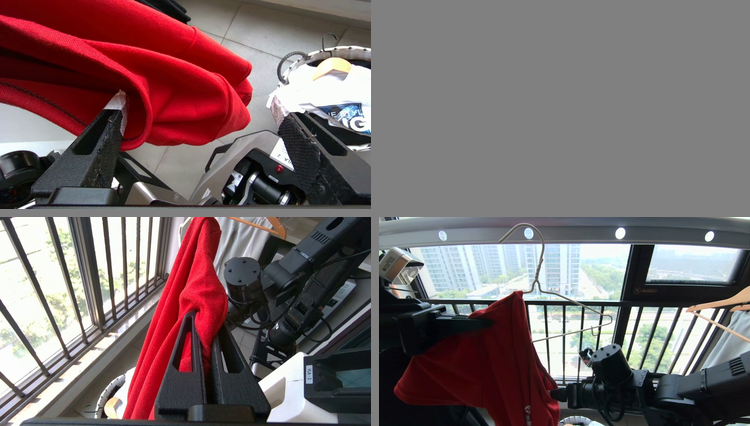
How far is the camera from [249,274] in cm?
31.0

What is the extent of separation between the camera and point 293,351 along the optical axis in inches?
25.12

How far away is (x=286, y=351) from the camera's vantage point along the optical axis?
65.5 cm

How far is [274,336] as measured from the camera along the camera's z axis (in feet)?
2.181

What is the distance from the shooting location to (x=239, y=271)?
12.34 inches

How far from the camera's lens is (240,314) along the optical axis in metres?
0.366

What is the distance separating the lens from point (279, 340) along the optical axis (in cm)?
65.7

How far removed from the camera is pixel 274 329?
667mm

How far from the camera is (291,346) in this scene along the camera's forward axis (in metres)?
0.649
